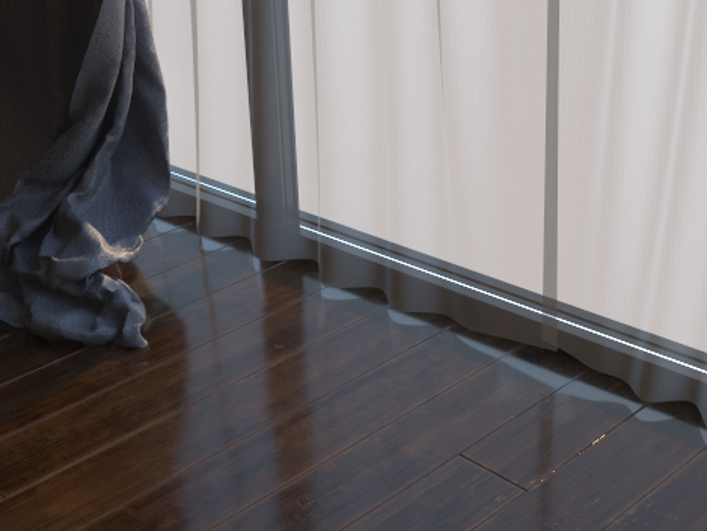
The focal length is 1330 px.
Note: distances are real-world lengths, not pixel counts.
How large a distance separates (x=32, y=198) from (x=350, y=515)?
948 millimetres

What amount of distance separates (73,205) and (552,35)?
3.13ft

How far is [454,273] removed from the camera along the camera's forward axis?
7.28ft

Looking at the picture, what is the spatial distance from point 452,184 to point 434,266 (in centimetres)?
20

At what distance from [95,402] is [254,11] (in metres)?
0.69

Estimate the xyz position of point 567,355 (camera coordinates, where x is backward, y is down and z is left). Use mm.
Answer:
(-2174, 149, -352)

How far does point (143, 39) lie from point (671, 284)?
1.10 meters

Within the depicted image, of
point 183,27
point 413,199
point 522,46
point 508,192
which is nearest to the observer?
point 522,46

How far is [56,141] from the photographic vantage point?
2392 mm

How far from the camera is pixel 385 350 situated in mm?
2216

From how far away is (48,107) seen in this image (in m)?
2.59

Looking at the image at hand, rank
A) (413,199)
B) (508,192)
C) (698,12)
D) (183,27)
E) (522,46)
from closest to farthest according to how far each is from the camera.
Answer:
(698,12)
(522,46)
(508,192)
(413,199)
(183,27)

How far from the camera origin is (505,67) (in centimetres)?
199

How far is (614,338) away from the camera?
2.03 m

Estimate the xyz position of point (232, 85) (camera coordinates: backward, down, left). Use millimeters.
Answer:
(-2424, -325, 213)

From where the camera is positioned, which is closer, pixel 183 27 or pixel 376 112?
pixel 376 112

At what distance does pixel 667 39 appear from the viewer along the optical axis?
5.85ft

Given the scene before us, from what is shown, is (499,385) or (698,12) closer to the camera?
(698,12)

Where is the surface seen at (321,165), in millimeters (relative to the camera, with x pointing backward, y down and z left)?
(-2280, -171, 52)

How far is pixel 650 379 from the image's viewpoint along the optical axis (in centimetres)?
199

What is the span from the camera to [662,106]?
1832 mm

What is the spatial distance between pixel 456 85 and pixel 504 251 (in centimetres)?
29

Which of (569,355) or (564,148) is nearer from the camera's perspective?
(564,148)
